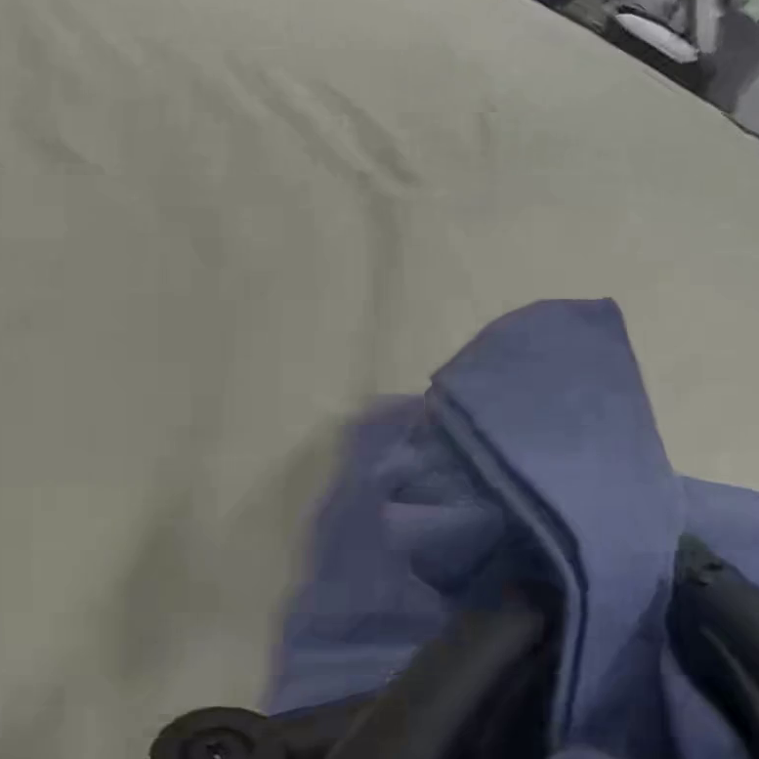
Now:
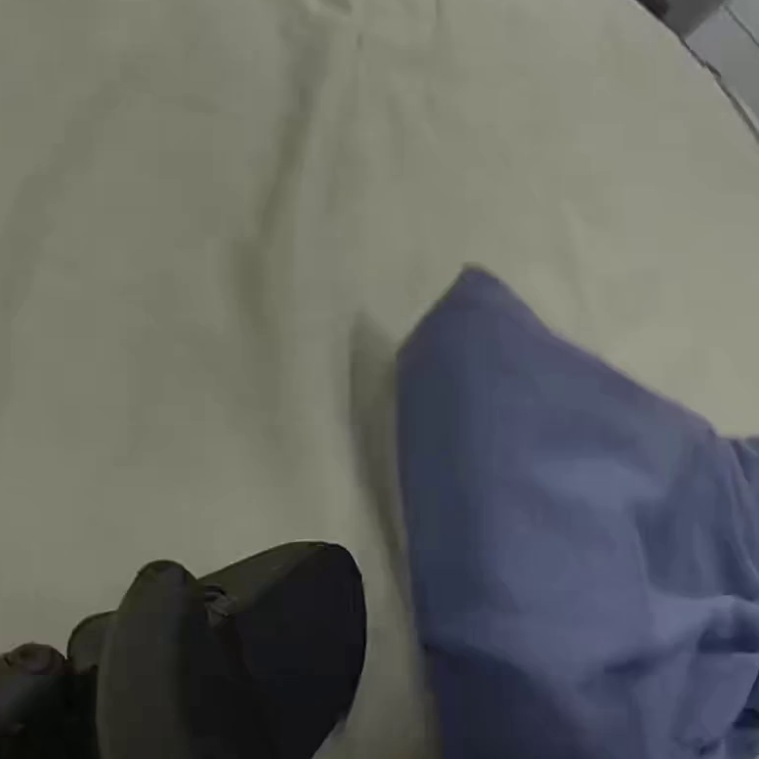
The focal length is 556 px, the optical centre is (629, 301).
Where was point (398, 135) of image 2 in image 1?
[458, 280]
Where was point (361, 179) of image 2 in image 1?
[434, 320]
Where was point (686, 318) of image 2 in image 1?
[710, 389]
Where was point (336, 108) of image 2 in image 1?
[410, 268]
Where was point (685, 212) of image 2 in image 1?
[716, 293]
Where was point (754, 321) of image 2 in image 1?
out of view
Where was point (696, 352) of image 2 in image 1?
[719, 416]
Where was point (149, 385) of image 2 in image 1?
[311, 469]
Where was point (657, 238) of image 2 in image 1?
[685, 323]
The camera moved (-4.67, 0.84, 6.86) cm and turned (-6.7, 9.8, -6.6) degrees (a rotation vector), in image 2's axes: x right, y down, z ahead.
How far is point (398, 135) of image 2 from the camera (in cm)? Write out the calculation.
In image 1: (458, 280)
Lens distortion: too large to triangulate
Depth ~ 20.6 cm
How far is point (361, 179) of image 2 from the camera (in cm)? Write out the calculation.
In image 1: (434, 320)
Lens distortion: too large to triangulate
Depth ~ 17.7 cm
